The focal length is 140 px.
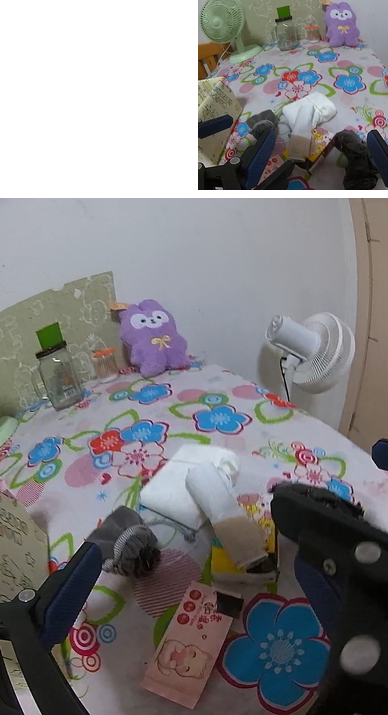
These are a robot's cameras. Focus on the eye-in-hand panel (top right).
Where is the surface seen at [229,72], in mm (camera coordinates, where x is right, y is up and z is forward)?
(-265, 87, 536)

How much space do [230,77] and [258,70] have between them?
118mm

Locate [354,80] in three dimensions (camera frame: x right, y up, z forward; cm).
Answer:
(15.3, 3.8, 33.4)

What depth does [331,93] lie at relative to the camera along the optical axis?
1.022 ft

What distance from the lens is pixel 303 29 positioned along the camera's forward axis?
645mm

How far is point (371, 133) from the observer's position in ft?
0.32

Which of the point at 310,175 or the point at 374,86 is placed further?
the point at 374,86

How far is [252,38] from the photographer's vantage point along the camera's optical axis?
0.71 m

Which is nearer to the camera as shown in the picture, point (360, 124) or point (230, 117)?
point (230, 117)

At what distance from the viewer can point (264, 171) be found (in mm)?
195

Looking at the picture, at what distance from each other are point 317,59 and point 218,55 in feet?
2.20

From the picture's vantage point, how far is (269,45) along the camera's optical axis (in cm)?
69.4

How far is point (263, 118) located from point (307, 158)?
11.0 centimetres

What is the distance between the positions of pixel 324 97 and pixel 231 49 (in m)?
0.72

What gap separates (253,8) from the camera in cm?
60.3

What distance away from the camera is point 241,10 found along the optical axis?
447 millimetres

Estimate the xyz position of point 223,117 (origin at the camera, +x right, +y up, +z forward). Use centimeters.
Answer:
(-9.1, -2.8, 16.6)

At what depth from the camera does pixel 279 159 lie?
21.2 cm

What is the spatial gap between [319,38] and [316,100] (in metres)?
0.47

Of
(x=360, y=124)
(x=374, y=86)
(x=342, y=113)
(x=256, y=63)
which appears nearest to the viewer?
(x=360, y=124)

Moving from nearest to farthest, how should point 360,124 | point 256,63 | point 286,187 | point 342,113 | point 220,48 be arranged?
point 286,187, point 360,124, point 342,113, point 256,63, point 220,48

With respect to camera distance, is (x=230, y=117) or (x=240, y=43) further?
(x=240, y=43)

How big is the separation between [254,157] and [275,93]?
27.9 centimetres
